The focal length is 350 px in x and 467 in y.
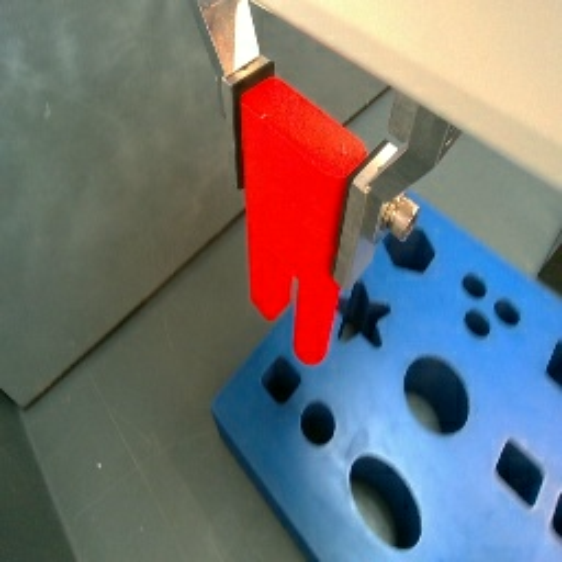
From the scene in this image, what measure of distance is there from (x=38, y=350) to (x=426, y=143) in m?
0.306

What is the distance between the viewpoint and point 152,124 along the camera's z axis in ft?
1.032

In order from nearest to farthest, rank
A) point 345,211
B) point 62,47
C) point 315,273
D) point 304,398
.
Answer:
point 345,211
point 315,273
point 304,398
point 62,47

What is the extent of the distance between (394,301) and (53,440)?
0.912 ft

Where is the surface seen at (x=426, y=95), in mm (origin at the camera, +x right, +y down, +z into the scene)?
(32, -29, 70)

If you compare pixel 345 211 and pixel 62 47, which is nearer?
pixel 345 211

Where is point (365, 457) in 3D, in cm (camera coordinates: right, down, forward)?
(5.8, 8.3, 21.8)

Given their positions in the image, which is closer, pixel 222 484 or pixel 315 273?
pixel 315 273

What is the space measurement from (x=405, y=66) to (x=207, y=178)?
0.959 ft

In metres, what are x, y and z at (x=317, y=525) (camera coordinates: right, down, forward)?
(0.025, 0.104, 0.196)

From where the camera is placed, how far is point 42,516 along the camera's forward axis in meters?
0.231

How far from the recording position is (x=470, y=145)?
0.424 metres

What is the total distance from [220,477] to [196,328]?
10.1cm

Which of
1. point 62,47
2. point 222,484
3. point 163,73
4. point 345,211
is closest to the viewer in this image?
point 345,211

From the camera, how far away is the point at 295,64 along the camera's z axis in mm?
396

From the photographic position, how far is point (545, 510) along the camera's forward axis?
7.82 inches

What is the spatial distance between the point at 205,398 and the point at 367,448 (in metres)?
0.134

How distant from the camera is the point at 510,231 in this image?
0.362 meters

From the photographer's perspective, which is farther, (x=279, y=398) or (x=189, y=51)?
(x=189, y=51)

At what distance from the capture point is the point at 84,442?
0.877 feet

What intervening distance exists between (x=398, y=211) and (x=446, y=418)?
194 millimetres

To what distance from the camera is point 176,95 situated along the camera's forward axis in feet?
1.064

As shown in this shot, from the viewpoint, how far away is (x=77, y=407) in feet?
0.919
